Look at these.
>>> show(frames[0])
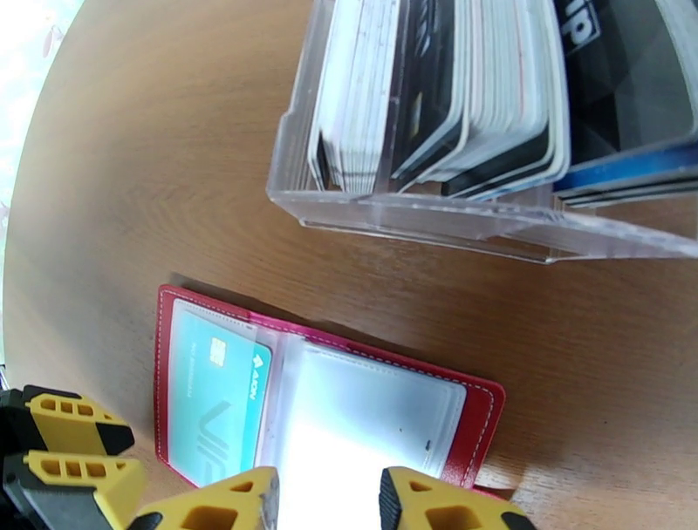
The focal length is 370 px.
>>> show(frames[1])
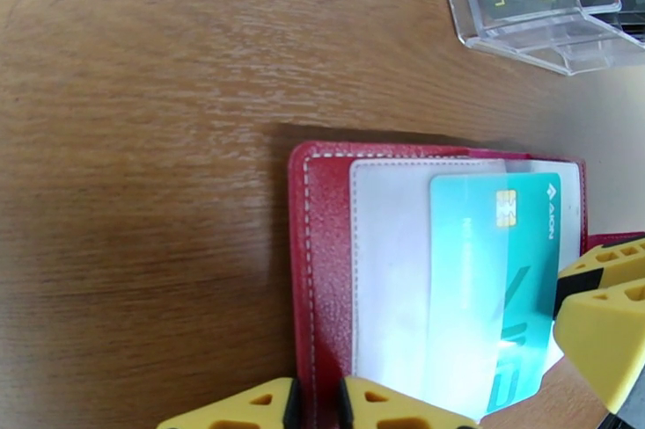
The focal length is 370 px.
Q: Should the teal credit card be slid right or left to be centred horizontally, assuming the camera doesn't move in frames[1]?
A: left
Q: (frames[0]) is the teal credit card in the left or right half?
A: left
